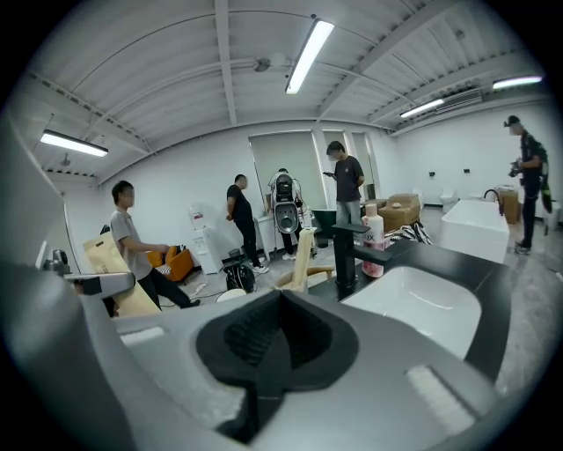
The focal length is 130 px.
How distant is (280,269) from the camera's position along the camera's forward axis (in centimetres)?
202.4

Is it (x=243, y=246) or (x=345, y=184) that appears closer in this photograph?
(x=345, y=184)

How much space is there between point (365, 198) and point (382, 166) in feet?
4.055

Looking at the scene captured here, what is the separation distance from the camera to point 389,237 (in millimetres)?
1099

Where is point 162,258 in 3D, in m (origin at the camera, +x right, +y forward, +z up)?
(-2.533, 2.193, -0.695)

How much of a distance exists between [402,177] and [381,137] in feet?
5.238

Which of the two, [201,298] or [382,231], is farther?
[201,298]

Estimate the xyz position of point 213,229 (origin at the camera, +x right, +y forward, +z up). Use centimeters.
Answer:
(-141.3, 254.0, -7.9)

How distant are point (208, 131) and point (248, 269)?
2684 millimetres

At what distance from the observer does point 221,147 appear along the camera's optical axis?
236.8 centimetres

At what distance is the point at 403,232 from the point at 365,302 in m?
1.255

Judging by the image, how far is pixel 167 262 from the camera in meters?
1.947

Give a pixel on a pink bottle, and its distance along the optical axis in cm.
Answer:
(373,232), 31.4 cm

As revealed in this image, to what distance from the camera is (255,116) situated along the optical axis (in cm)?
224.4

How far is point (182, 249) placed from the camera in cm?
238.7

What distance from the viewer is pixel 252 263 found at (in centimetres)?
210.3

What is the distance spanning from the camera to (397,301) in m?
0.253

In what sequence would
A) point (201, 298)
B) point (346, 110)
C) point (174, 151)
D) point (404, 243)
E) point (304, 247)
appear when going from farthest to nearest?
point (346, 110) → point (174, 151) → point (201, 298) → point (404, 243) → point (304, 247)
